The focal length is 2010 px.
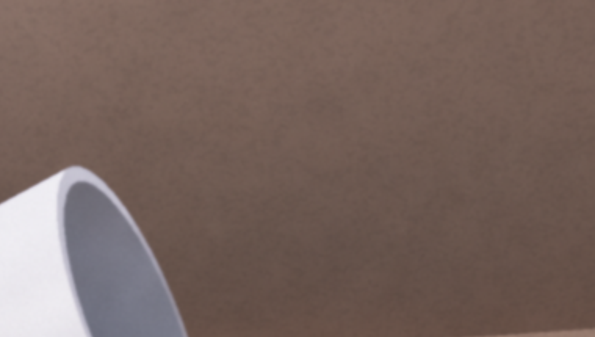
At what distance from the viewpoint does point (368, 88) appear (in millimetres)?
486

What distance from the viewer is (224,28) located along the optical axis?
18.27 inches

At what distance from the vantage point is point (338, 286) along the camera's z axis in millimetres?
549

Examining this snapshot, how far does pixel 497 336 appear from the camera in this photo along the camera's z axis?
57.6 cm

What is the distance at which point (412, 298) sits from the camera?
55.8 centimetres
